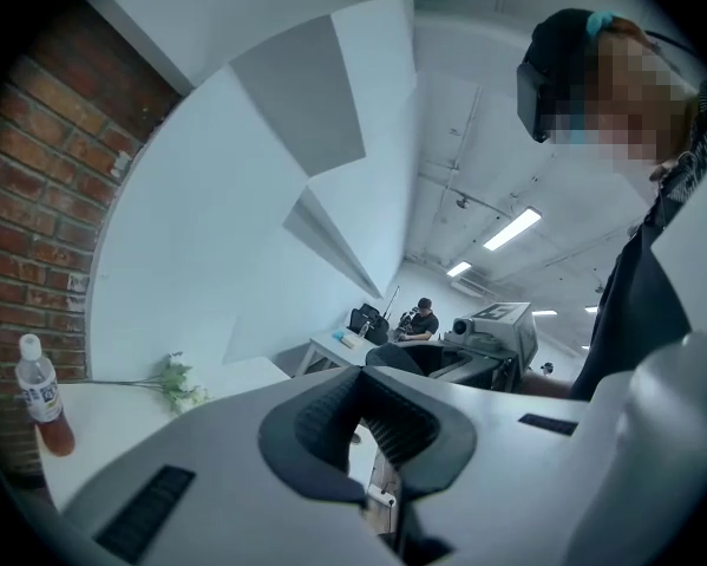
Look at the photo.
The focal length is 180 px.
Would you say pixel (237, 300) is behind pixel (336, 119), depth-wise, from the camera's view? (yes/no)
Yes.

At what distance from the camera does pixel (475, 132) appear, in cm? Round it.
114 cm from the camera.

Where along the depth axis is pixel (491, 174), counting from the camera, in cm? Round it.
Close to 143 cm.

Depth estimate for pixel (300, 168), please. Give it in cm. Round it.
Around 41 cm.

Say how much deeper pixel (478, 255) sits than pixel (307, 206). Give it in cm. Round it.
Approximately 249 cm.

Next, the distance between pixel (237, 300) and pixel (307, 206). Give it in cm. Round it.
Best guess: 45 cm.

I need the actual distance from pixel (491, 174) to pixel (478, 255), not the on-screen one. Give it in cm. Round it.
About 215 cm apart.

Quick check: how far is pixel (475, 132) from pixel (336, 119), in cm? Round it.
Roughly 174 cm in a straight line.

